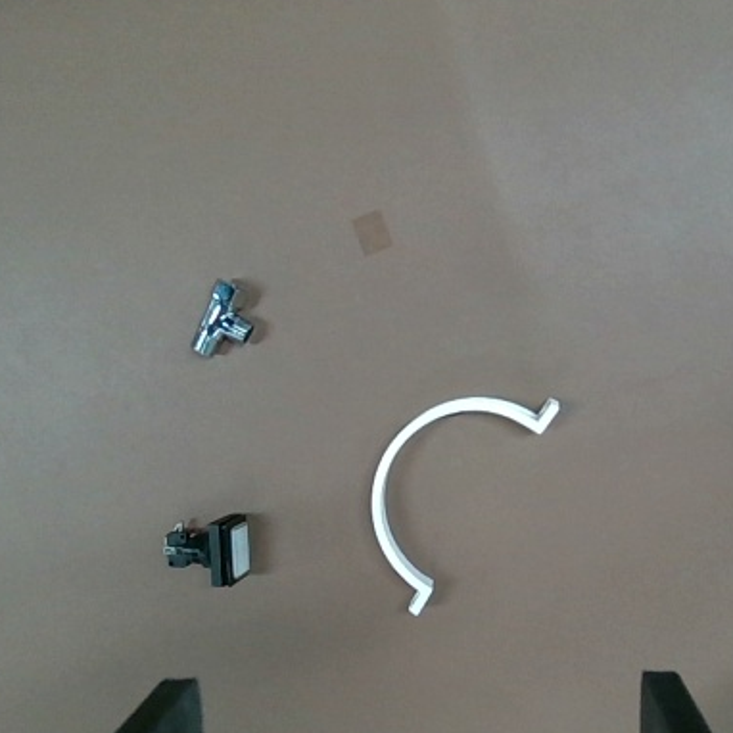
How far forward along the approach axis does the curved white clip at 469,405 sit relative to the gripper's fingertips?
Roughly 41.5cm.
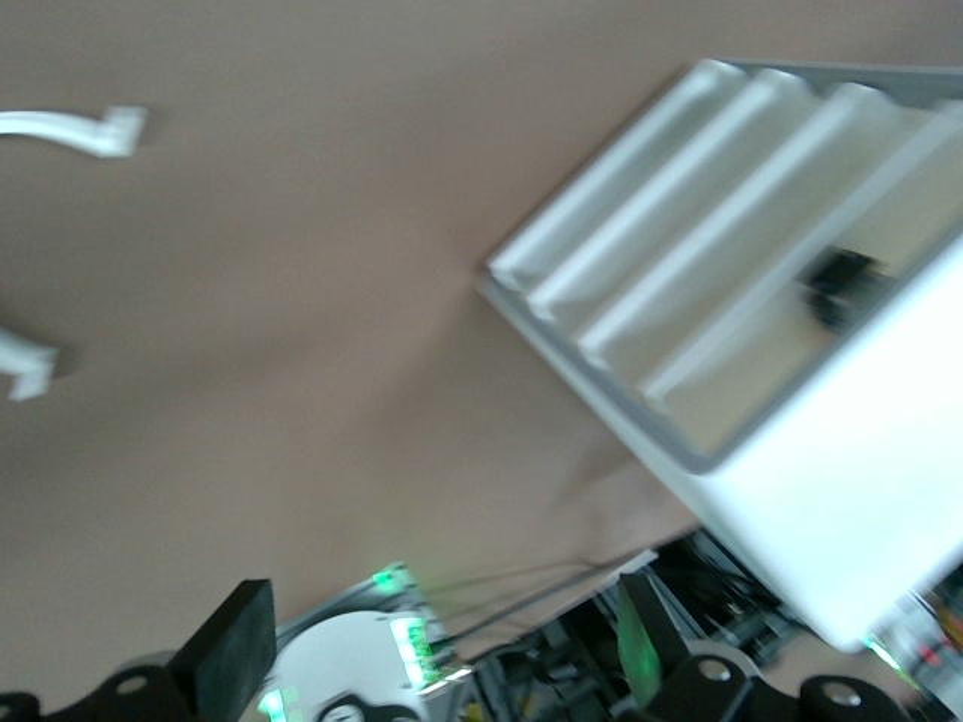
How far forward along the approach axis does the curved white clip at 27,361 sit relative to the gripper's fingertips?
Roughly 21.2cm.
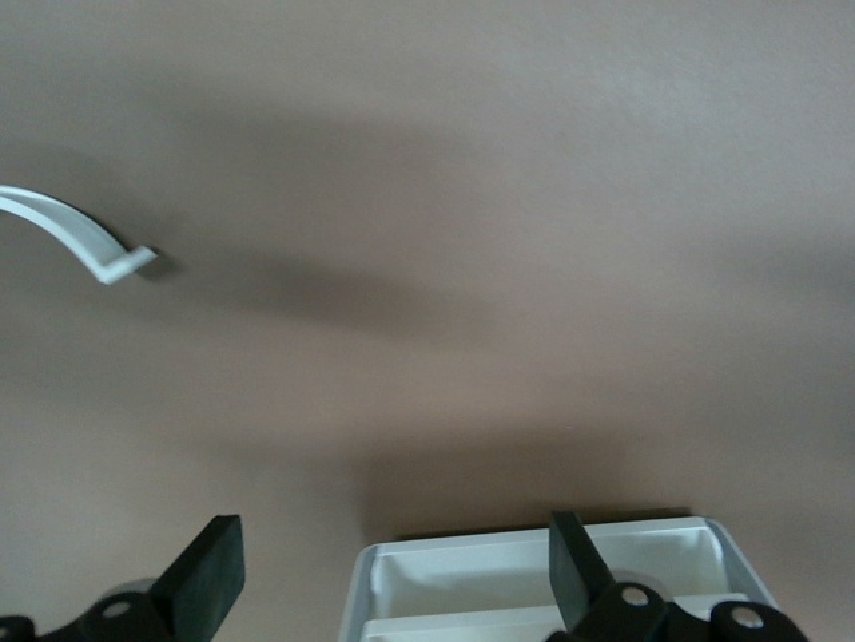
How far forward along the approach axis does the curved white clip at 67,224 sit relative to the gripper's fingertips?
Roughly 15.3cm.
